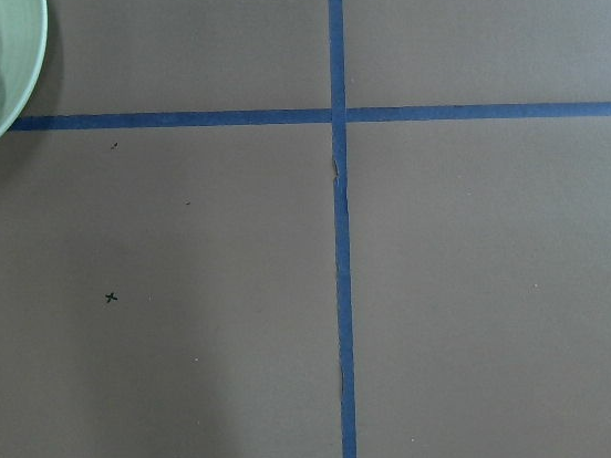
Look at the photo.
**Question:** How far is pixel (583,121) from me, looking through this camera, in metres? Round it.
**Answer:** Around 0.38 metres.

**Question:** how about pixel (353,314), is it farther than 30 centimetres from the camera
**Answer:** Yes

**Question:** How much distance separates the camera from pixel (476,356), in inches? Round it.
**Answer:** That's 15 inches.

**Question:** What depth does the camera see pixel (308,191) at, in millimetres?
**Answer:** I'd estimate 371 millimetres.

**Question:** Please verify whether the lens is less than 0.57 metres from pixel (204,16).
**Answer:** Yes

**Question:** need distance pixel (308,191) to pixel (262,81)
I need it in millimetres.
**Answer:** Best guess: 86 millimetres.

